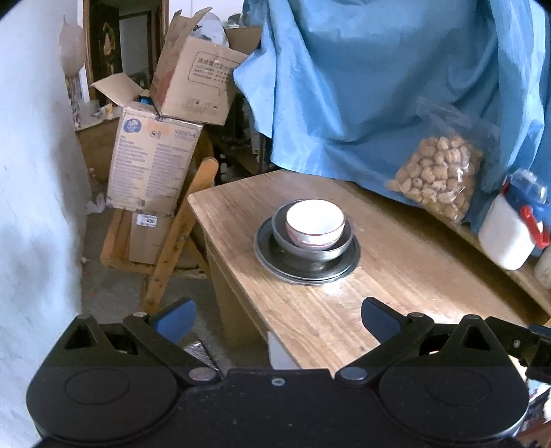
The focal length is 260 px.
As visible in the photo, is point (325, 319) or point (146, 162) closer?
point (325, 319)

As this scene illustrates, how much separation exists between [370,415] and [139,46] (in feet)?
14.085

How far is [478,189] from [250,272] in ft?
1.457

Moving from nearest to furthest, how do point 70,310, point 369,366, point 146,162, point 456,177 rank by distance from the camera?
1. point 369,366
2. point 456,177
3. point 146,162
4. point 70,310

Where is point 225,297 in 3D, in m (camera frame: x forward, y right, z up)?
(0.794, -0.169, -0.189)

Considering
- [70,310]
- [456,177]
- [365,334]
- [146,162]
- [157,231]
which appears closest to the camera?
[365,334]

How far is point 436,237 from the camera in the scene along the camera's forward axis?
474mm

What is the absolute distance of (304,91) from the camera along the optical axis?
20.64 inches

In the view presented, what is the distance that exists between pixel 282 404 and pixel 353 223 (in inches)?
18.69

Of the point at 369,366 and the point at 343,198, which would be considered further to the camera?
the point at 343,198

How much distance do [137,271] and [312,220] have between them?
27.58 inches

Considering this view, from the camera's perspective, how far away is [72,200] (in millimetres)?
1347

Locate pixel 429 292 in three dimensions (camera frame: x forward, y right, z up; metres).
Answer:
(0.364, 0.250, -0.090)

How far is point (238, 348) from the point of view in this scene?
3.298 feet

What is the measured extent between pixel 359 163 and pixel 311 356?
0.452 m

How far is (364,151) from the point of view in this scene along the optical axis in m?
0.583

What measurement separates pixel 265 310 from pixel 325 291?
0.307 ft

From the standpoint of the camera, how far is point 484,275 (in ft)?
1.276

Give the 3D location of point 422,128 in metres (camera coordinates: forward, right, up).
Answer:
(0.457, 0.311, 0.236)

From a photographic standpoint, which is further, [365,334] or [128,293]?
[128,293]

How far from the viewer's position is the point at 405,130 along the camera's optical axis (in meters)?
0.499

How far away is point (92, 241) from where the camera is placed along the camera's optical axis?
144.9 cm

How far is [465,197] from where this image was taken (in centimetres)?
36.8
